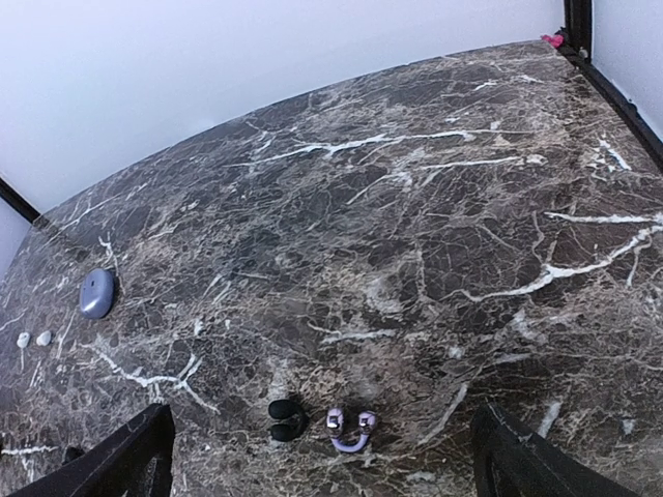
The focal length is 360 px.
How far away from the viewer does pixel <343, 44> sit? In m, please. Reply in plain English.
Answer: From where the picture was taken, pixel <343, 44> is about 0.410 meters away.
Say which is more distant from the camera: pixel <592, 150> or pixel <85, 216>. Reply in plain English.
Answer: From the camera's viewpoint, the farther of pixel <592, 150> and pixel <85, 216> is pixel <85, 216>.
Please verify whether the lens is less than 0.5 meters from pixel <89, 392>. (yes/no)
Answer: yes
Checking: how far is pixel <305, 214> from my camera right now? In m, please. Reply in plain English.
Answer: Pixel <305, 214> appears at a camera distance of 0.301 meters.
